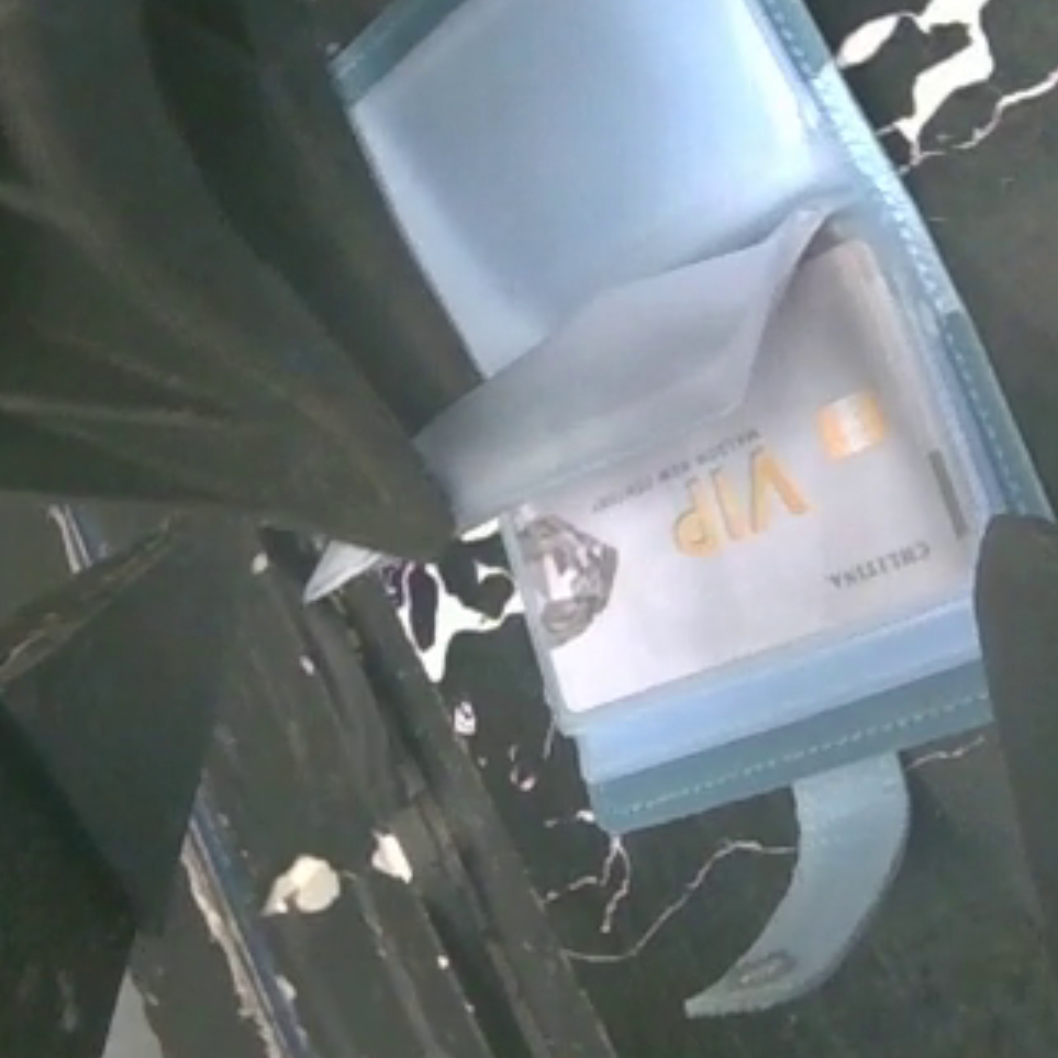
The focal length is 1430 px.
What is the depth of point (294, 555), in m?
0.332
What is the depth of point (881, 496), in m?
0.212
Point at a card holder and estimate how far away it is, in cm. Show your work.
Pixel: (749, 660)
Edges: (455, 506), (944, 269)
Apparent span = √((944 − 455)² + (506 − 269)²) = 543 px
Physical span ≈ 8.1 cm
Distance = focal length × physical span ÷ apparent span = 1430 × 8.1 ÷ 543 = 21.3 cm
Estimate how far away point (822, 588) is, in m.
0.219
